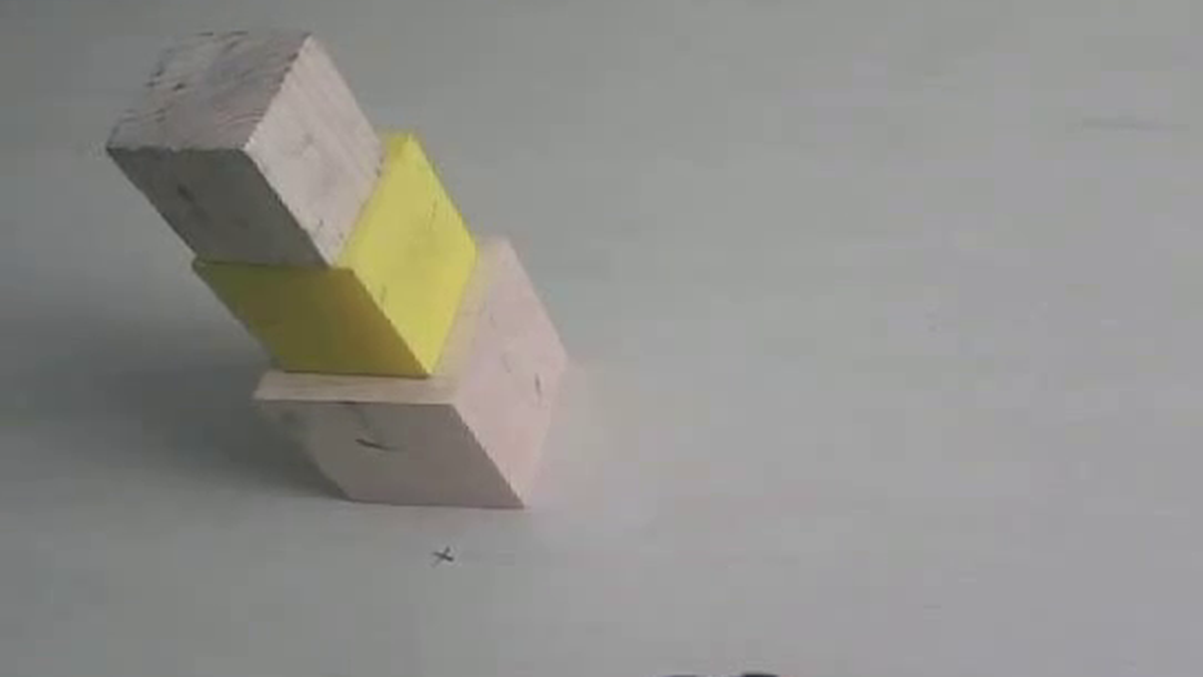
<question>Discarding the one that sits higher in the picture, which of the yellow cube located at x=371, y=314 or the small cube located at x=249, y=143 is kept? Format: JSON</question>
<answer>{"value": "the yellow cube"}</answer>
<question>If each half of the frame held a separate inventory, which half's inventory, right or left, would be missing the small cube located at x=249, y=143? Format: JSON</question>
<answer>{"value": "right"}</answer>
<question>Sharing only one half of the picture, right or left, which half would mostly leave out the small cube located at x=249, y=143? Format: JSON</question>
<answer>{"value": "right"}</answer>
